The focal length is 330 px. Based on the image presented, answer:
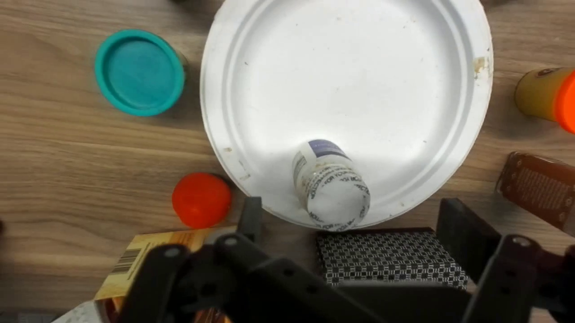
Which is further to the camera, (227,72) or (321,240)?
(321,240)

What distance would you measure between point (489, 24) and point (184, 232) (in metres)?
0.299

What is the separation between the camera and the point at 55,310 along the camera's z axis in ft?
1.017

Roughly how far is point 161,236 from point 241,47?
17.0 centimetres

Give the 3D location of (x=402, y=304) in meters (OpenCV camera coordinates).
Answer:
(0.030, 0.038, 0.088)

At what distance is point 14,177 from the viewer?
26.8cm

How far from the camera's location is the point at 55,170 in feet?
0.880

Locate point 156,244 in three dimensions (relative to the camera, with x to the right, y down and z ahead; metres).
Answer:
(-0.109, 0.066, 0.271)

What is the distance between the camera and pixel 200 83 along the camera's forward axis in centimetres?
23.7

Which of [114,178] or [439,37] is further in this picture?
[114,178]

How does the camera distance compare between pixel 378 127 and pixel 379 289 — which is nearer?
pixel 379 289

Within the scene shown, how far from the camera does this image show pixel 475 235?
12.8cm

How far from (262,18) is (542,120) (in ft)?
0.822

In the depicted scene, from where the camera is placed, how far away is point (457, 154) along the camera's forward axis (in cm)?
26.8

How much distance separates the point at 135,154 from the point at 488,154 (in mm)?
301

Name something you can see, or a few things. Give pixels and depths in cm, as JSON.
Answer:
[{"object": "dark patterned box", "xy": [390, 255], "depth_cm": 25.9}, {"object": "round white plate", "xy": [341, 89], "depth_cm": 26.3}]

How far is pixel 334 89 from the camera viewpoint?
26.2 centimetres

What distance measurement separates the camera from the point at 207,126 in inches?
9.73
